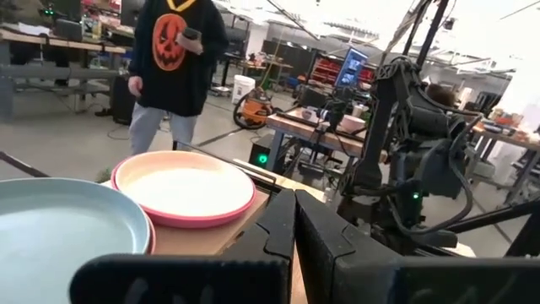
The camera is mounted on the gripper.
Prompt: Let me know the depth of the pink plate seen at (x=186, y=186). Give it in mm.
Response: 406 mm

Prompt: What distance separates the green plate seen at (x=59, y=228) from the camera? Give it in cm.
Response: 24.8 cm

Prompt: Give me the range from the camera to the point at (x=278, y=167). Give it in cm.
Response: 213.1 cm

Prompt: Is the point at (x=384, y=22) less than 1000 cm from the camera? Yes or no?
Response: Yes

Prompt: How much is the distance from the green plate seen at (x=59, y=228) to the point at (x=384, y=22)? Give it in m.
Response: 5.274 m

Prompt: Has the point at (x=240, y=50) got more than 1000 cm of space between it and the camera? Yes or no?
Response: No

